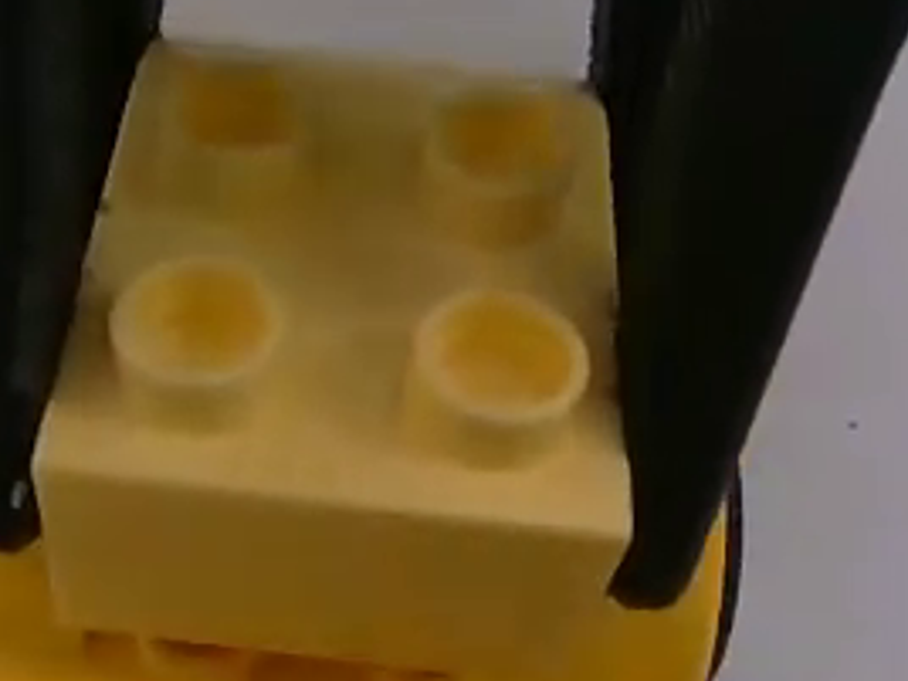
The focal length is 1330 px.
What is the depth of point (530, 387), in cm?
7.3
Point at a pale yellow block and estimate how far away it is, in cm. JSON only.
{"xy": [330, 350], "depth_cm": 7.5}
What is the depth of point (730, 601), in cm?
10.4
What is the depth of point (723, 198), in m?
0.066
